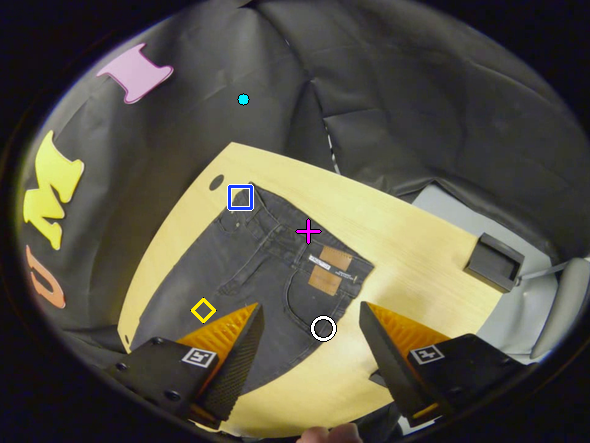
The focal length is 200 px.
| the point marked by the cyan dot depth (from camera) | 50.6 cm. |
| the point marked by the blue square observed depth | 37.7 cm. |
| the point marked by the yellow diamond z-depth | 28.7 cm. |
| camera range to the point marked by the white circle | 19.7 cm. |
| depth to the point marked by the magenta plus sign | 27.0 cm. |
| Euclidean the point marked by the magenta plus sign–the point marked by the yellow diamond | 24.4 cm. |
